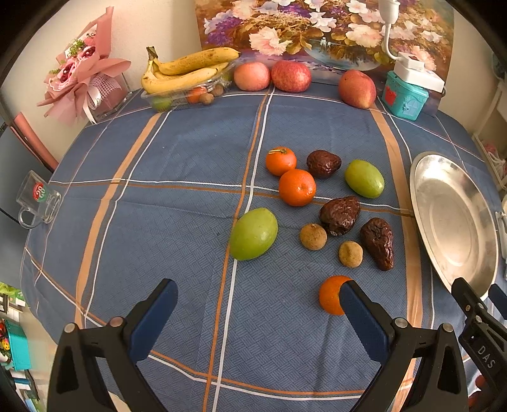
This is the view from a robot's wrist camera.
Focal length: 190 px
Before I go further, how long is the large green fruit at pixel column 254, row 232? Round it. 5 centimetres
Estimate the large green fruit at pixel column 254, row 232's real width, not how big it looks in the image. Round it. 4 centimetres
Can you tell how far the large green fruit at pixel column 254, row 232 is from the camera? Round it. 17 centimetres
